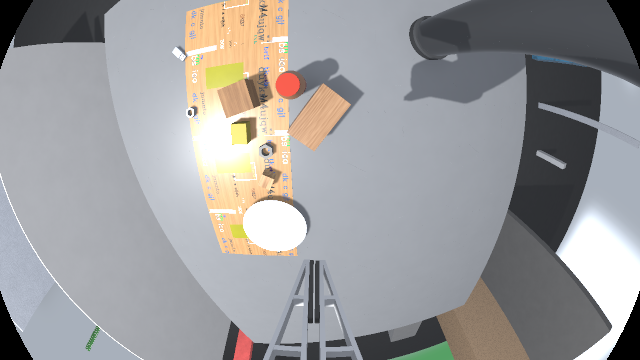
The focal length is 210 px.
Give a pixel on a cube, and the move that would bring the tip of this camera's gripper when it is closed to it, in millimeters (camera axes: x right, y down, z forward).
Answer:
[238, 97], offset (-127, -179, 187)

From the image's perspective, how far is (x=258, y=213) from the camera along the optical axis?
1.459ft

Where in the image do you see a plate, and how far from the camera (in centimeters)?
(274, 225), 46.4 centimeters

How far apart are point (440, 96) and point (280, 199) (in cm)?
40.0

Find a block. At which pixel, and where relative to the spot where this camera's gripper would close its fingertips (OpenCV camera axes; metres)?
[318,117], offset (0.001, -0.142, 0.195)

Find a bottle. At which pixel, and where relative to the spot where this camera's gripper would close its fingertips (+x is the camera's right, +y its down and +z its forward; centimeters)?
(290, 84), offset (-3.3, -16.5, 12.5)

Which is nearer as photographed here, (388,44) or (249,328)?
(388,44)

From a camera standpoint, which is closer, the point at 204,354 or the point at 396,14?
the point at 396,14

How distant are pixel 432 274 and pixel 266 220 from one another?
567 millimetres

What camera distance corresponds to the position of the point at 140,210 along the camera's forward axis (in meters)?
0.540

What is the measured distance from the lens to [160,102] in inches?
13.13

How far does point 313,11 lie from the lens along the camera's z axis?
28.7 centimetres

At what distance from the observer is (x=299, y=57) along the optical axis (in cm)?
32.4

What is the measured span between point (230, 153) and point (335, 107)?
22.7cm

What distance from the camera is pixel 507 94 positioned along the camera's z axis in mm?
347

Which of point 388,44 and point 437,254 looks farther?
point 437,254

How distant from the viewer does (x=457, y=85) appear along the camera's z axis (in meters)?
0.346

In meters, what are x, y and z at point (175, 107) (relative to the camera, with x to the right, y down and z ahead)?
(-0.295, -0.148, 0.342)

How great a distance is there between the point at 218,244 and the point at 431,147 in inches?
22.29

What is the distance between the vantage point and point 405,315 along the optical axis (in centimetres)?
71.0

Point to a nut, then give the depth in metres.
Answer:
[263,154], 0.387 metres

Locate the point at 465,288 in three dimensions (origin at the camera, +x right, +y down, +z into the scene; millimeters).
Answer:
(631, 470, 675)
